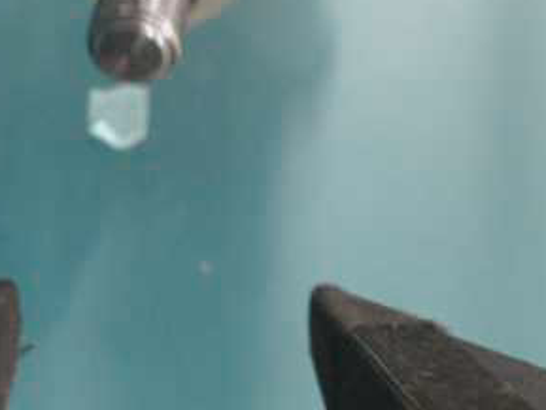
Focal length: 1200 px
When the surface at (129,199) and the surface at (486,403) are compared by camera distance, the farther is the surface at (129,199).
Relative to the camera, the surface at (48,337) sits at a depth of 18.8 centimeters.
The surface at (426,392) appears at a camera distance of 9.8 centimeters.
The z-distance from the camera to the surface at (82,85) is 20.1 centimeters.
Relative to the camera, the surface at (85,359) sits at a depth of 18.8 centimeters.
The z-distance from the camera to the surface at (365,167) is 20.6 centimeters.
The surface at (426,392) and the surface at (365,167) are 11.0 centimeters apart.
